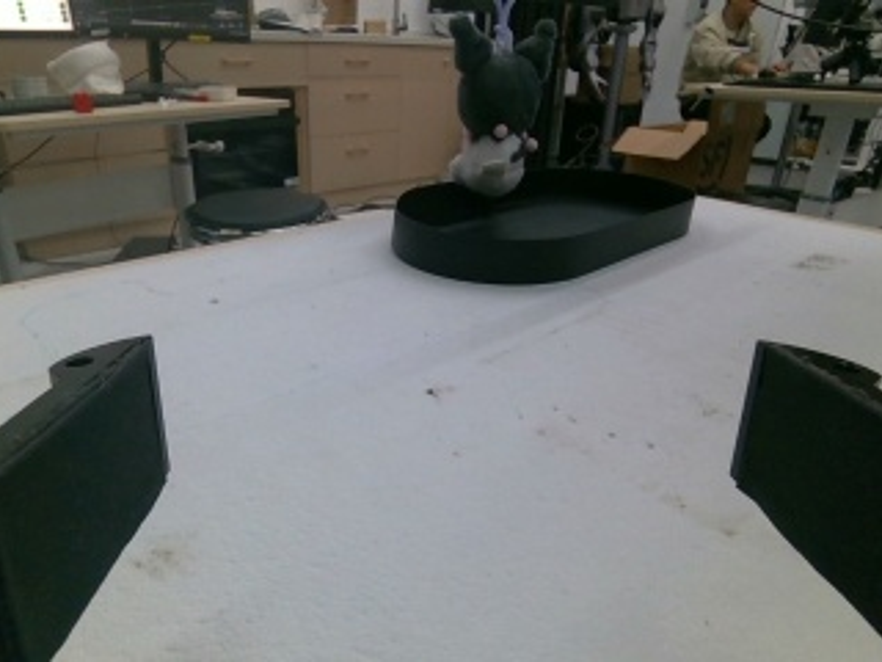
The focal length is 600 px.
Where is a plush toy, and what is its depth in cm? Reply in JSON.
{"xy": [503, 75], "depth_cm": 43.7}
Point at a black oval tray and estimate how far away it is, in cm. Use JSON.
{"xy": [527, 219], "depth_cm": 52.9}
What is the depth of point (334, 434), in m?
0.231
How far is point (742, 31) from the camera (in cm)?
248.2
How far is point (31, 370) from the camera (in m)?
0.271
